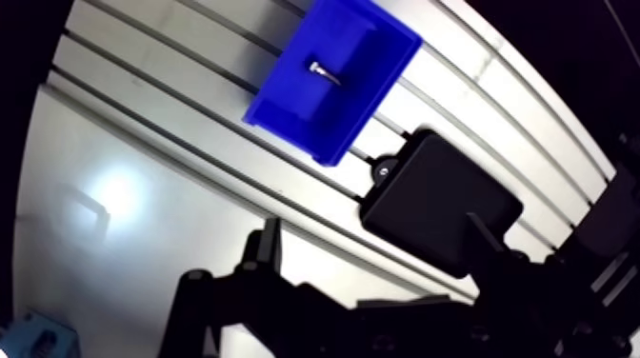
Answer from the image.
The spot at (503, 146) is 0.00m above the tabletop.
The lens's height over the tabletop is 0.40m.
